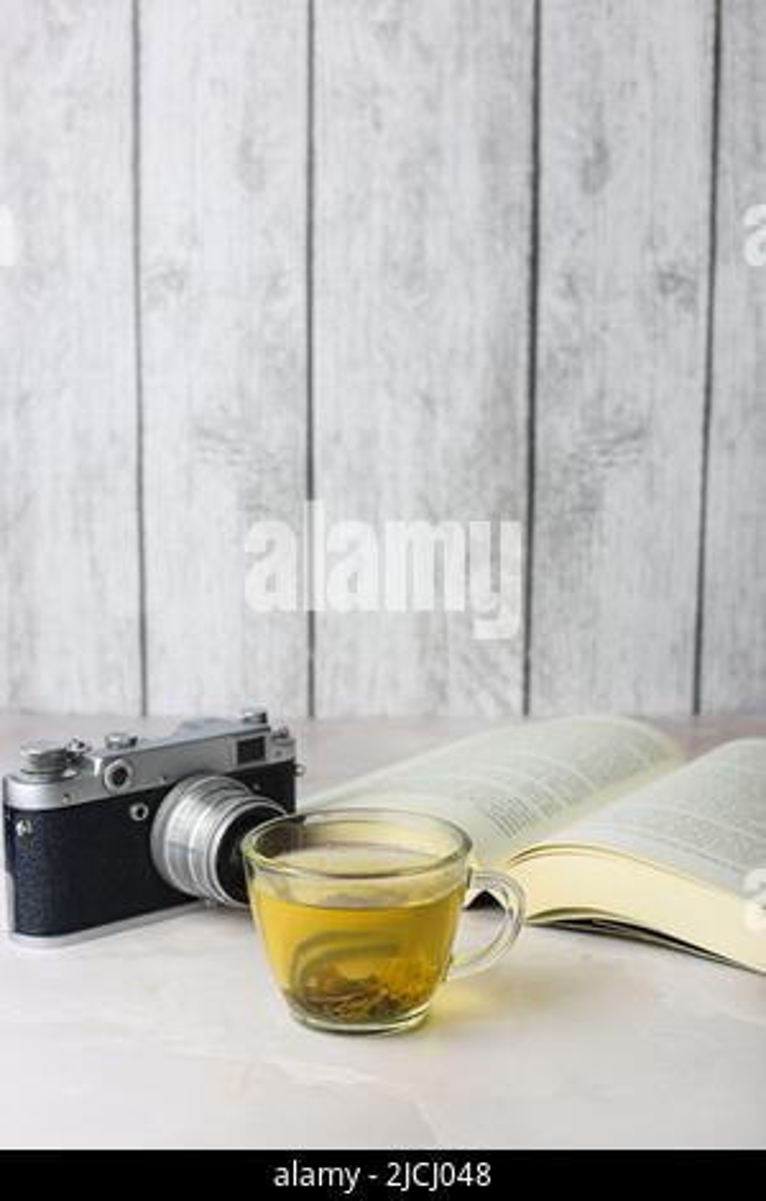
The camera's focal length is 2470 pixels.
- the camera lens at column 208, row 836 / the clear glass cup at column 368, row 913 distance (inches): 4.8
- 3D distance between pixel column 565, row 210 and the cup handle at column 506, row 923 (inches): 25.2
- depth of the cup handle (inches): 38.3
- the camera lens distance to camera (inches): 40.5
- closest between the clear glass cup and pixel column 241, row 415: clear glass cup
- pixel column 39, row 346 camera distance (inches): 60.6
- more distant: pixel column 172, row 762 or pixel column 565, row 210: pixel column 565, row 210
